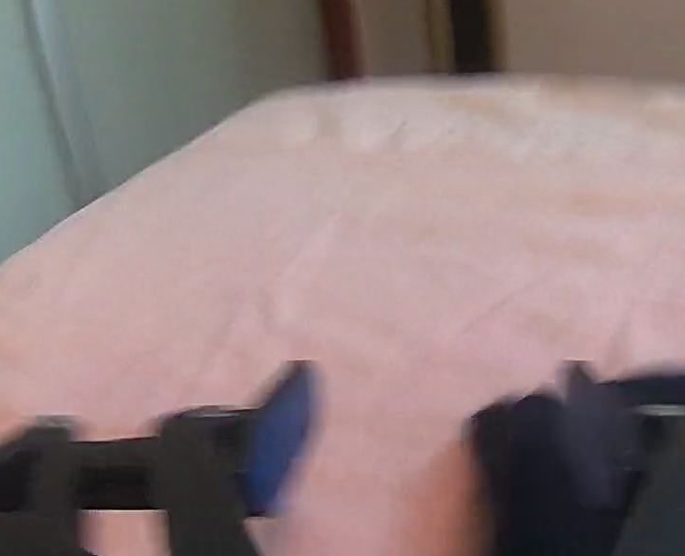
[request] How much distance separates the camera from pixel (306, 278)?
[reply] 331 mm
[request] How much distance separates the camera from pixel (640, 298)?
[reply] 278 mm
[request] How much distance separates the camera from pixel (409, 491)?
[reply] 213 mm
